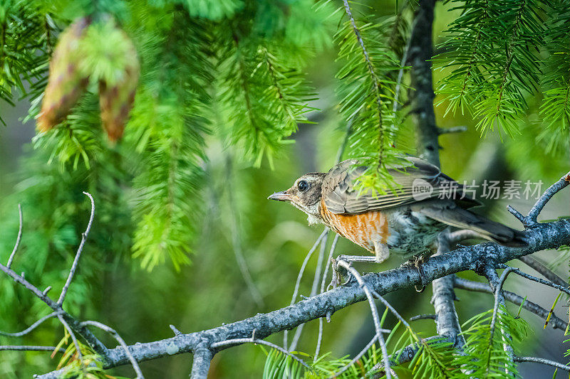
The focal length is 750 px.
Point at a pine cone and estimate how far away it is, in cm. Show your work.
Position in the image: (64, 77)
Opposite edges: (50, 129), (81, 18)
Span in the image = sqrt((81 - 50)^2 + (129 - 18)^2) = 115 px
Physical span: about 7.4 cm
Depth = focal length * physical span / span in the image = 750 * 7.4 / 115 = 48.3 cm
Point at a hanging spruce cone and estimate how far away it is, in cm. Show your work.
Position in the image: (119, 96)
Opposite edges: (109, 139), (132, 42)
Span in the image = sqrt((132 - 109)^2 + (139 - 42)^2) = 100 px
Physical span: about 6.5 cm
Depth = focal length * physical span / span in the image = 750 * 6.5 / 100 = 48.8 cm
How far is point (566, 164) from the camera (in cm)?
74.4
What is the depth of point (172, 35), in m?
0.56
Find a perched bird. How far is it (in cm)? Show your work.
Position in the image: (393, 210)
Opposite edges: (271, 195), (524, 235)
Span in the image = sqrt((524 - 271)^2 + (235 - 195)^2) = 256 px
Physical span: about 21.9 cm
Depth = focal length * physical span / span in the image = 750 * 21.9 / 256 = 64.2 cm
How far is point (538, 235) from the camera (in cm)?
59.5
